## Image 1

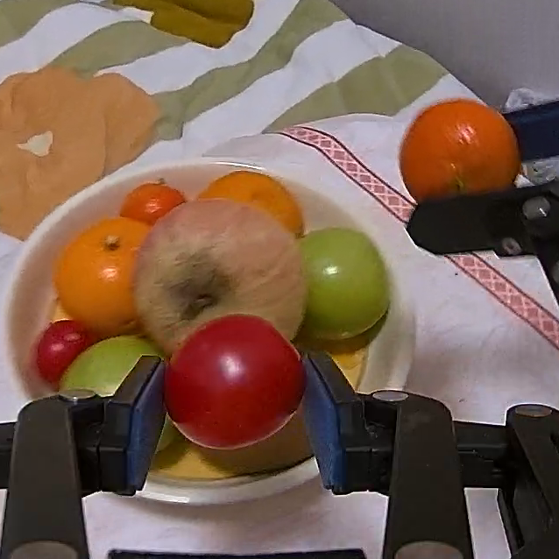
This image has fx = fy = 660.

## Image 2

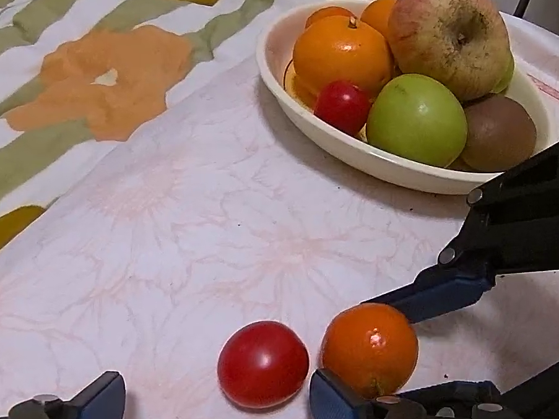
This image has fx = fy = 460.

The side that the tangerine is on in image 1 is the left.
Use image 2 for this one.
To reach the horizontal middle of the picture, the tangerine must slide left.
